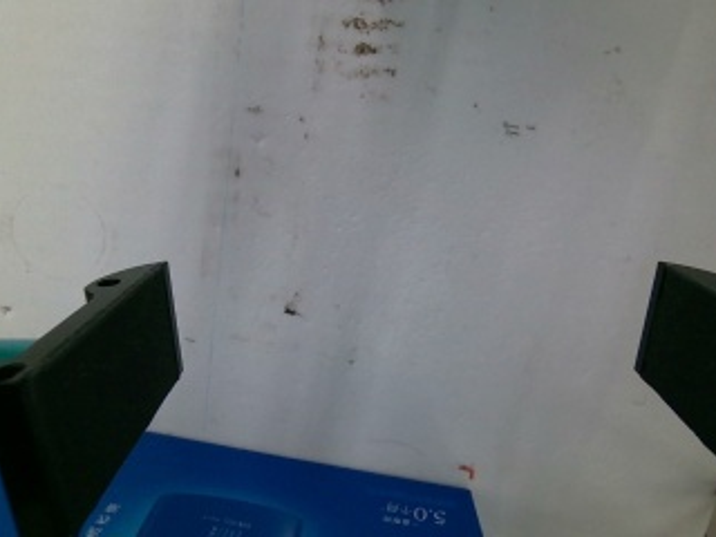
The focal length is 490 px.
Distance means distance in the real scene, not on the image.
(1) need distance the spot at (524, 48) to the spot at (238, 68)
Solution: They're about 138 mm apart.
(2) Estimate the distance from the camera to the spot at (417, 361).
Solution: Close to 263 mm.
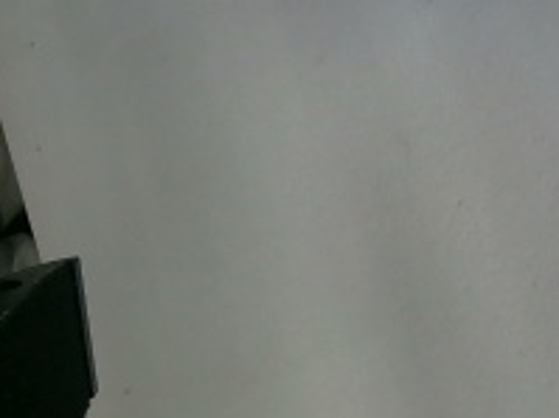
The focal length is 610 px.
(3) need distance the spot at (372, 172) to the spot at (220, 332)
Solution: They're about 87 mm apart.
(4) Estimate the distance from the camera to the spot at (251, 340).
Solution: Close to 239 mm.
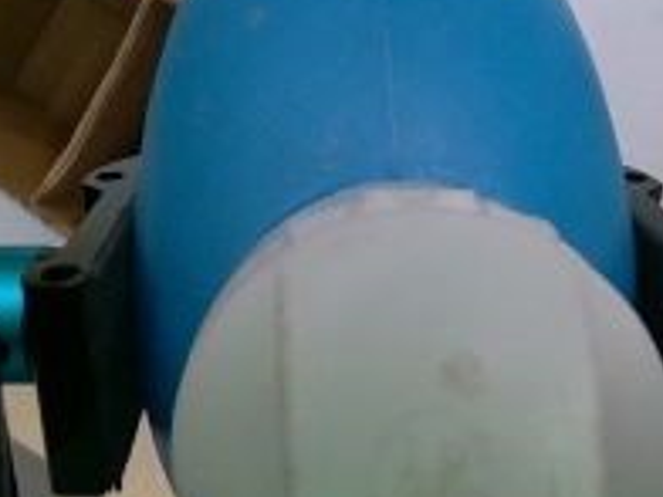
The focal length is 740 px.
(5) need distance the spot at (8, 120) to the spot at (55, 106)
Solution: They're about 79 mm apart.
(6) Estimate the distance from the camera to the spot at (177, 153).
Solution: Close to 86 mm.
